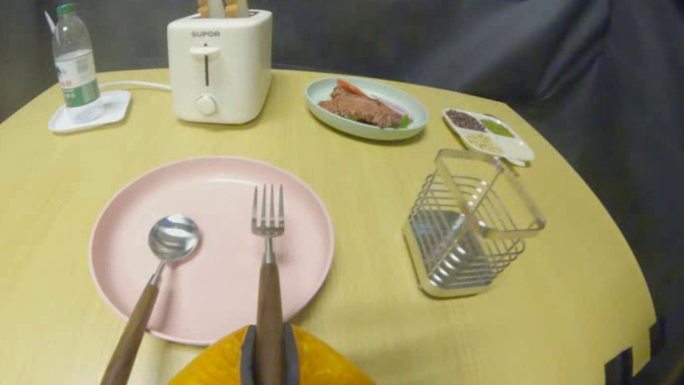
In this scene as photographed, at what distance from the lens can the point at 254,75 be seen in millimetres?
381

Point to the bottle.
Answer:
(75,68)

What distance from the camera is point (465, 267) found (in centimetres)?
23.3

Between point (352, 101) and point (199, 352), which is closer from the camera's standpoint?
point (199, 352)

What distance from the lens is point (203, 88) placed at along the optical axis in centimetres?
36.5

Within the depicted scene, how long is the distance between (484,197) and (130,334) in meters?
0.315

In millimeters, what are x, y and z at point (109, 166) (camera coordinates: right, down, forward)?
(-274, -39, 311)

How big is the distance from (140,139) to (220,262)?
10.14 inches

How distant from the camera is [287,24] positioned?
682 mm

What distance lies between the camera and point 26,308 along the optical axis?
0.493 ft

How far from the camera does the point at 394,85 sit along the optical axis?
0.713 meters

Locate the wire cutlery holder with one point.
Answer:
[470, 225]

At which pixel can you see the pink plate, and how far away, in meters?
(132, 269), 0.212 meters

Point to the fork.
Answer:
(268, 269)

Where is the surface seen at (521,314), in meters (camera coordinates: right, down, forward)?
(0.183, 0.130, 0.257)

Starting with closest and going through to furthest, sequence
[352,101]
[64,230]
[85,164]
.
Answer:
[64,230]
[85,164]
[352,101]

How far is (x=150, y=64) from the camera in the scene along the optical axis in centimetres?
69.0

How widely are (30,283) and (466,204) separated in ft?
1.193

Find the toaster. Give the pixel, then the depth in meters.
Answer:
(219, 68), 0.350 meters

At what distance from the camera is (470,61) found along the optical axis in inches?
30.34

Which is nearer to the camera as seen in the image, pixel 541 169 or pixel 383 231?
pixel 383 231

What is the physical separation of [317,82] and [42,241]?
49.5cm
